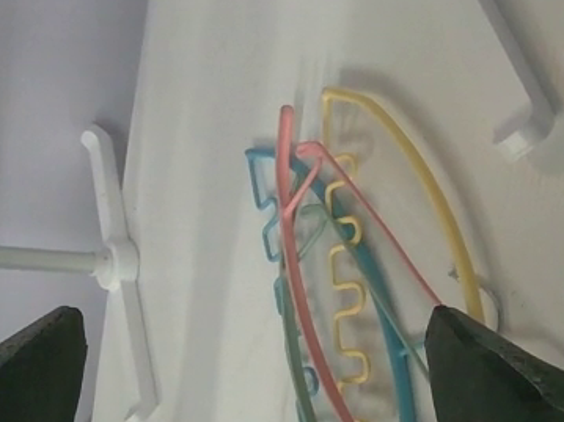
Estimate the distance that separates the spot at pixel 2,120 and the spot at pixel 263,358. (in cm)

44.2 centimetres

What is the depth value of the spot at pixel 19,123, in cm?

79.8 centimetres

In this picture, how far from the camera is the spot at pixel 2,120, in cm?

78.5 centimetres

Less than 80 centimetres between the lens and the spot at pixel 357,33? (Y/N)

Y

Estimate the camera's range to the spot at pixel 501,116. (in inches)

15.6 inches

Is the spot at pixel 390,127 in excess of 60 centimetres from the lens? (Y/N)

N

